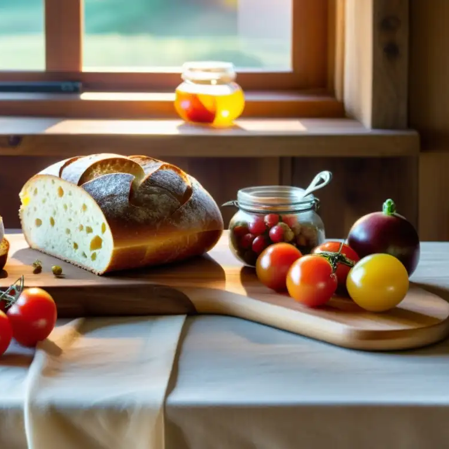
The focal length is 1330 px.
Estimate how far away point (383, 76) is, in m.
1.605
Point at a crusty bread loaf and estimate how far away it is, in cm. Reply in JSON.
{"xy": [118, 213], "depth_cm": 123.1}
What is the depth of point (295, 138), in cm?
157.0
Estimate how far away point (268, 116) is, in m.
1.737
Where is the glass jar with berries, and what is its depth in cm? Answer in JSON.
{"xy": [275, 220], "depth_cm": 124.1}
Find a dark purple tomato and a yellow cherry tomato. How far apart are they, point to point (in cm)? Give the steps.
Dark purple tomato: pixel (386, 236), depth ~ 121.0 cm
Yellow cherry tomato: pixel (377, 282), depth ~ 111.1 cm
Difference in the image plane ~ 4.4 cm
Depth difference = 121.0 - 111.1 = 9.9 cm
Straight-line distance = sqrt(difference in the image plane**2 + depth difference**2) = sqrt(4.4**2 + 9.9**2) = 10.8 cm
